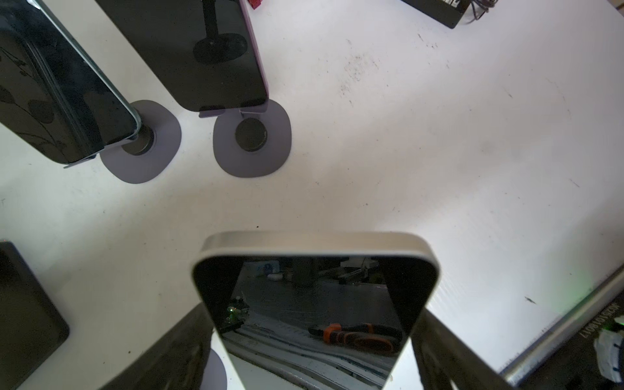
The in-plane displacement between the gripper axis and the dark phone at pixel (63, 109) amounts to 17.2 centimeters to the left and 6.9 centimeters up.
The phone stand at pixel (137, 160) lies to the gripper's left.
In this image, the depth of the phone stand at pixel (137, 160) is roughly 22.6 centimeters.
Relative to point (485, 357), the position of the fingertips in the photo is higher.
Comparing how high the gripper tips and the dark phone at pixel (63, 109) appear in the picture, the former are lower.
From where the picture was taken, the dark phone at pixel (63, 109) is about 15.1 centimeters away.
